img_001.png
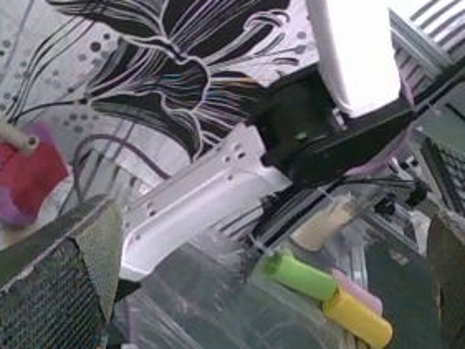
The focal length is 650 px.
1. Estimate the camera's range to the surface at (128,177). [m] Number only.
1.014
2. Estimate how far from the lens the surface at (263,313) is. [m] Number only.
1.025
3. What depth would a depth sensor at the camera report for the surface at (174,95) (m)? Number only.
0.941
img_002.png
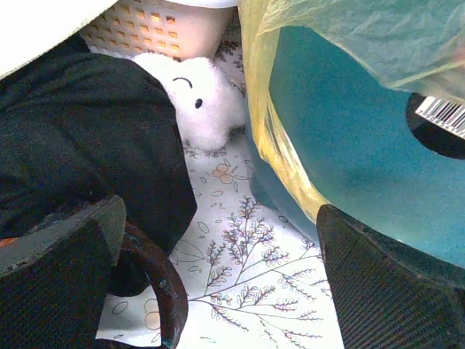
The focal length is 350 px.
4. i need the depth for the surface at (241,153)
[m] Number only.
0.272
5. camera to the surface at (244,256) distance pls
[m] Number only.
0.231
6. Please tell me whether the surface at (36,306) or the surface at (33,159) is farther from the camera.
surface at (33,159)
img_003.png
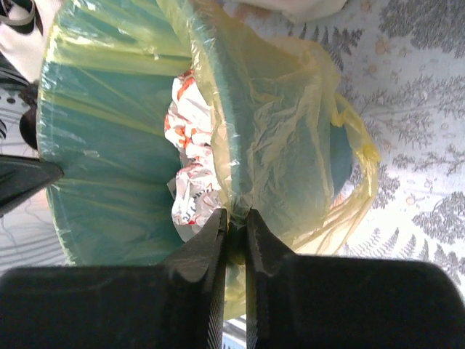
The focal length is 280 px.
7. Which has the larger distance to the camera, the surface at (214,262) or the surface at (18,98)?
surface at (18,98)
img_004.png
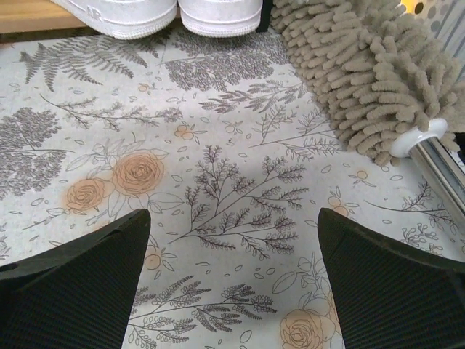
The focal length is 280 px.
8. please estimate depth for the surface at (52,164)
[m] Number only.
0.209
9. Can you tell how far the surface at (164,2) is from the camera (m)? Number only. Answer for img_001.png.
0.860
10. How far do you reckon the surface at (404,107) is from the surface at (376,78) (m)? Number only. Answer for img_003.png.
0.049
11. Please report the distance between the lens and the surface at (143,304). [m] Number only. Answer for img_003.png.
0.034
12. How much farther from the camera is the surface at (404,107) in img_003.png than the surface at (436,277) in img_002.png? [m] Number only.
0.253
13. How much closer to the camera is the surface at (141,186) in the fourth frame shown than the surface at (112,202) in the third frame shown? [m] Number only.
0.072
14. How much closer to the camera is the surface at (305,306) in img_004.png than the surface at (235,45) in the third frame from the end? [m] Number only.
0.129
